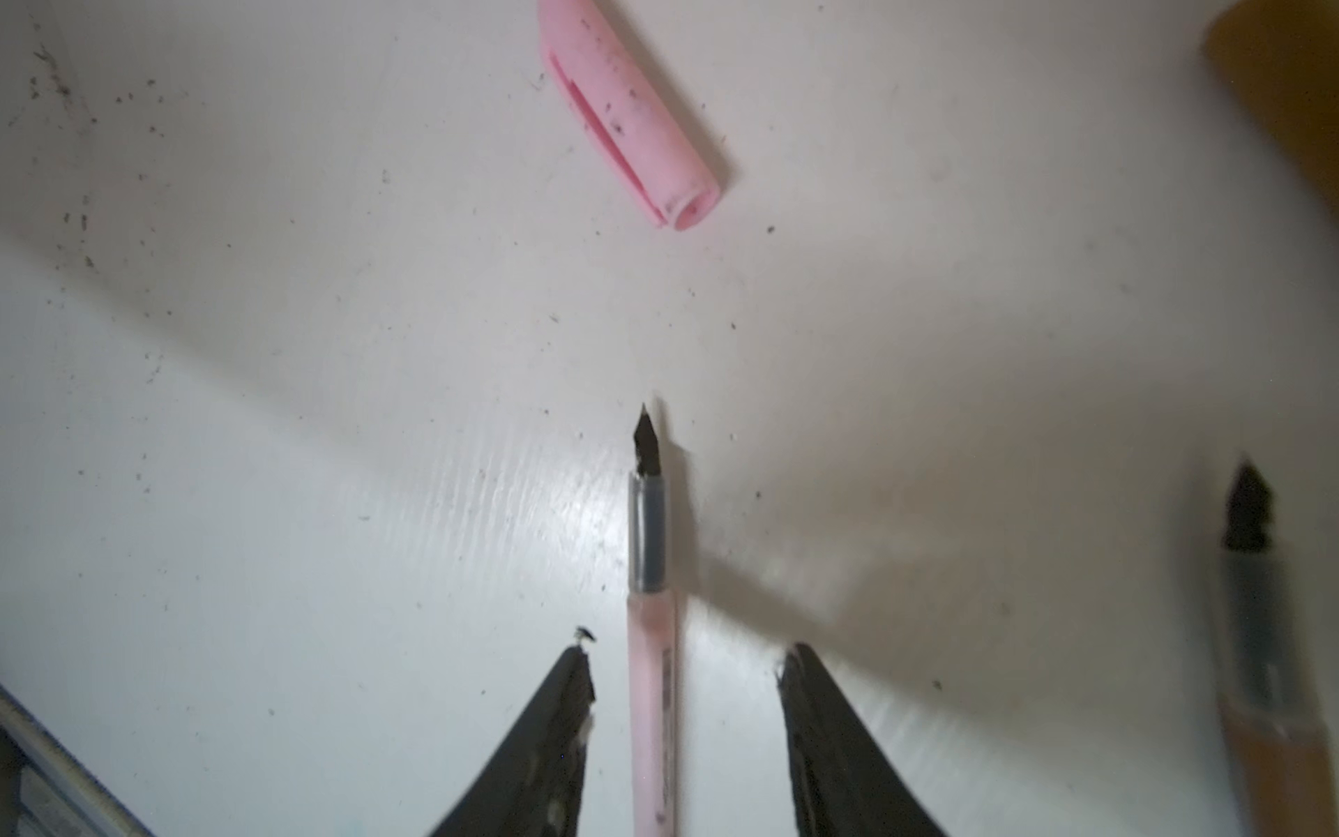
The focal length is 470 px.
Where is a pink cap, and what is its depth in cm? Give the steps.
Pixel: (637, 116)
Edges: (588, 132), (653, 87)
Size in pixels = sqrt((653 - 588)^2 + (132 - 87)^2) = 79 px
Actual size: about 1.7 cm
Distance = focal length * actual size / size in pixels = 470 * 1.7 / 79 = 10.1 cm
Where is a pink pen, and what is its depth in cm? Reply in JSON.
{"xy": [653, 689], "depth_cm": 12.3}
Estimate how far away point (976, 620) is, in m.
0.101
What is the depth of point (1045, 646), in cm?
9.8
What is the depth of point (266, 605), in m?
0.164
